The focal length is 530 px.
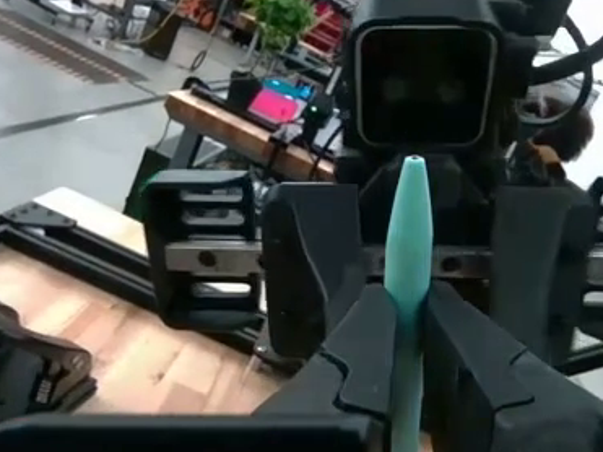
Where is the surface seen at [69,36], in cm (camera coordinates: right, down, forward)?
(-210.8, -173.7, 504.9)

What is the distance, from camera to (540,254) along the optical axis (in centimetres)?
14.9

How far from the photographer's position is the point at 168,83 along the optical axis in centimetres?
496.7

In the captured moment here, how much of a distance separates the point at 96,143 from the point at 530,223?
3396 mm

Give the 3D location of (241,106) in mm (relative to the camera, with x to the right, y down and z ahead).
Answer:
(-194, -398, 1781)

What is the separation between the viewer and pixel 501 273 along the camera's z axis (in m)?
0.15

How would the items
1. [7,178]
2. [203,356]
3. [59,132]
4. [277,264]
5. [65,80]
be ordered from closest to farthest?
[277,264] → [203,356] → [7,178] → [59,132] → [65,80]

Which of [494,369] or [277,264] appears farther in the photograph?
[277,264]

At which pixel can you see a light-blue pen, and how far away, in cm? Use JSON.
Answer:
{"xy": [407, 241], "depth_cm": 9.8}

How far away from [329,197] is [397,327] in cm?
8.7

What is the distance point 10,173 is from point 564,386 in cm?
285.9

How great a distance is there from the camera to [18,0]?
17.015 ft

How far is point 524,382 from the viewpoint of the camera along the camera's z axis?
0.207 ft

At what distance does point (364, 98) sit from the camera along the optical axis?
19.1 cm

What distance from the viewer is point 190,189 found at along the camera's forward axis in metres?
0.21

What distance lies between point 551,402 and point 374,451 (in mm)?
29

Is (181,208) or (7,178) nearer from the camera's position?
(181,208)

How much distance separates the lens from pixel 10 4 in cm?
506.6
